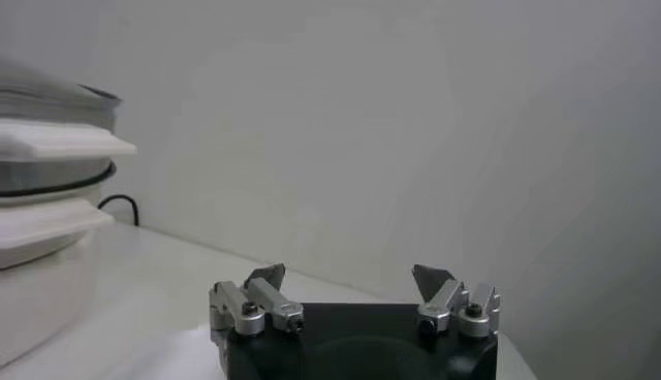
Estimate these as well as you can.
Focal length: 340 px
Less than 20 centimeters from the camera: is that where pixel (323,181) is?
No
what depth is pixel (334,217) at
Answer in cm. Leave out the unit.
53.4
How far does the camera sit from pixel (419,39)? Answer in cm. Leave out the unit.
47.6
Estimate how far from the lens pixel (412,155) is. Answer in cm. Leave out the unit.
50.0
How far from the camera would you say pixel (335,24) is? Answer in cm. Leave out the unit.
49.4
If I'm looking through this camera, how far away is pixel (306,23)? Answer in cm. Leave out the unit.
50.1
